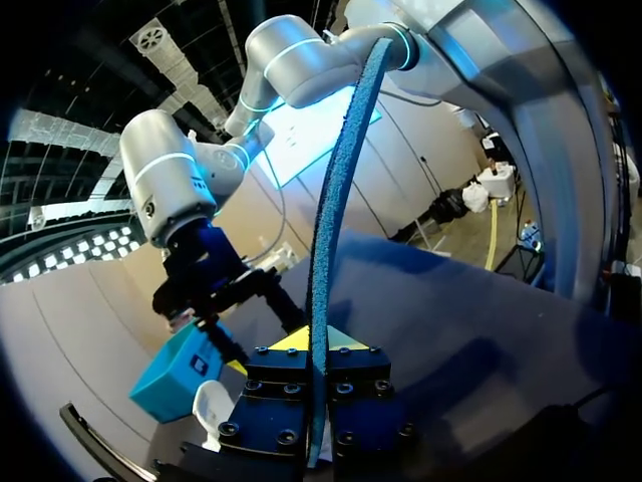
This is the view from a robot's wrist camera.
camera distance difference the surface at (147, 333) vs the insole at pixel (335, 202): 137 centimetres
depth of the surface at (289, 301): 22 centimetres
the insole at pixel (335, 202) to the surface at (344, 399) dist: 7 centimetres
